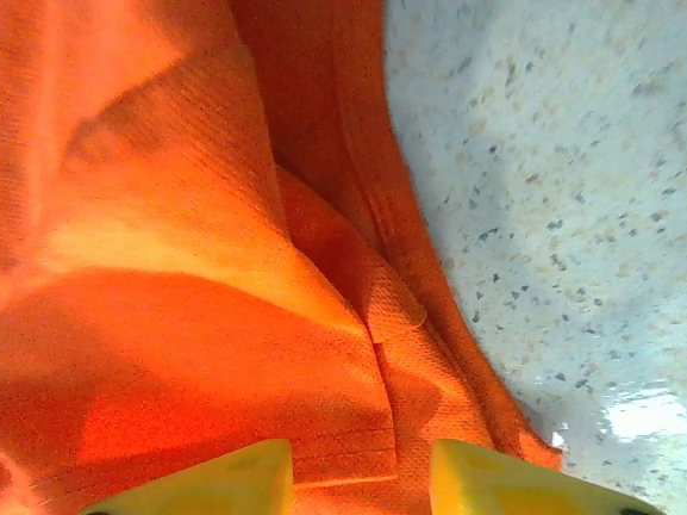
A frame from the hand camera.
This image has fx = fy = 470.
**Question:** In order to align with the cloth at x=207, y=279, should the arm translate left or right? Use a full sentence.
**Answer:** Compared with the jaws, the cloth is off to the left.

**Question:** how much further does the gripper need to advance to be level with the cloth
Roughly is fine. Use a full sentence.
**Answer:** For the fingertips to be even with the cloth, the arm must advance 55 mm.

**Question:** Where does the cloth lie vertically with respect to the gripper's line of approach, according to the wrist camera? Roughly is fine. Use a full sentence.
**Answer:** According to the wrist camera, the cloth sits relative to the claw's center line at 15 mm up.

